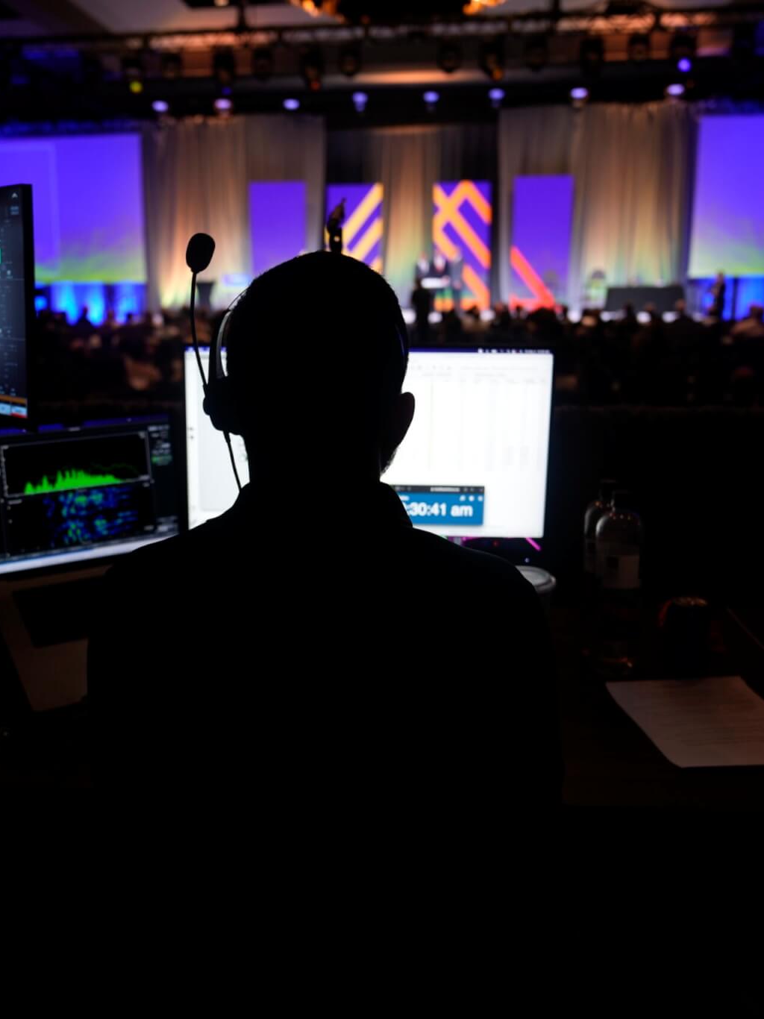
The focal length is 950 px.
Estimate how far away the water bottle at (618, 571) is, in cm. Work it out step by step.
Opposite edges: (618, 490), (618, 674)
Real size ≈ 32.1 cm
Apparent size = 674 − 490 = 184 px
Depth = focal length × real size / apparent size = 950 × 32.1 / 184 = 165.7 cm
